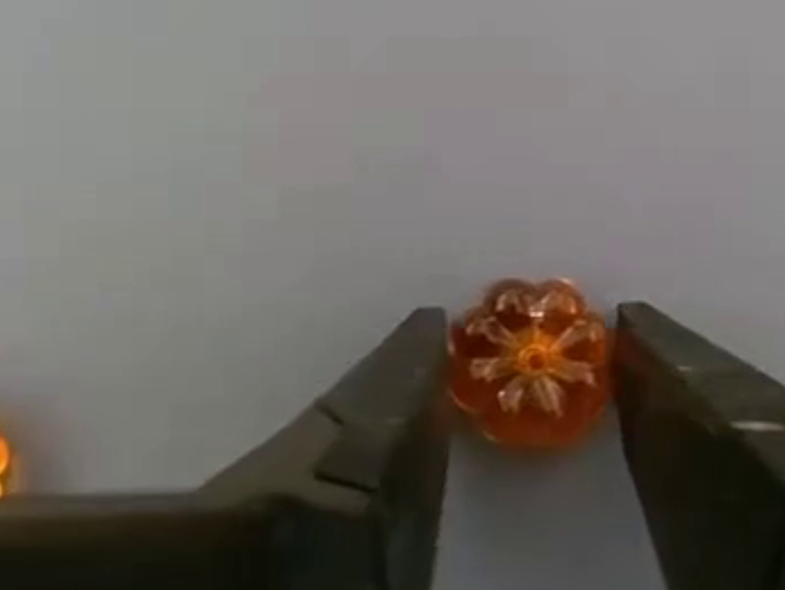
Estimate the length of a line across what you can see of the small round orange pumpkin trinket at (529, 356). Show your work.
True size ≈ 2.1 cm
Opposite edges: (529, 281), (529, 447)
Size in pixels = 447 - 281 = 166 px
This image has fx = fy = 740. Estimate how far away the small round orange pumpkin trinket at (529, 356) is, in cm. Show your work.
Distance = focal length · true size / size in pixels = 740 · 2.1 / 166 = 9.4 cm
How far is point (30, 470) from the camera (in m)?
0.103
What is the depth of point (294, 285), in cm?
10.7
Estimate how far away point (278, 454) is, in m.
0.065
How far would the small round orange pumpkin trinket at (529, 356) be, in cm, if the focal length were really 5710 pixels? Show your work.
Distance = focal length · true size / size in pixels = 5710 · 2.1 / 166 = 72.2 cm
